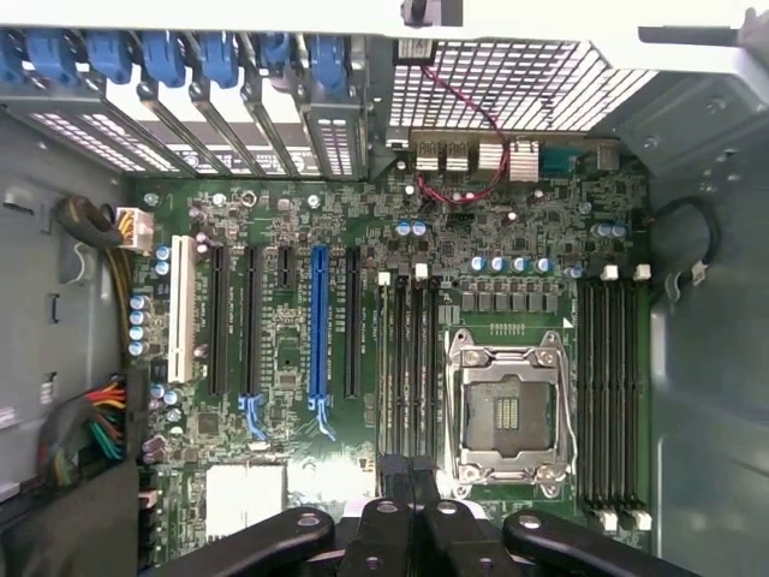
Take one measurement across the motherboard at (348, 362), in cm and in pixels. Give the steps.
True span ≈ 30.9 cm
Edge pixels: (149, 372), (646, 348)
Span in the image = √((646 − 149)² + (372 − 348)²) = 498 px
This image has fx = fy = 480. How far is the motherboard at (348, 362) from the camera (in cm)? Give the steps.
Depth = focal length × true span / span in the image = 480 × 30.9 / 498 = 29.8 cm
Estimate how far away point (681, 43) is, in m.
0.167
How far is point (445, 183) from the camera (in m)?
0.297
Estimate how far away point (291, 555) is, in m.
0.083
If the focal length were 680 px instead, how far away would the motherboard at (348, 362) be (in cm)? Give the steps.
Depth = focal length × true span / span in the image = 680 × 30.9 / 498 = 42.2 cm
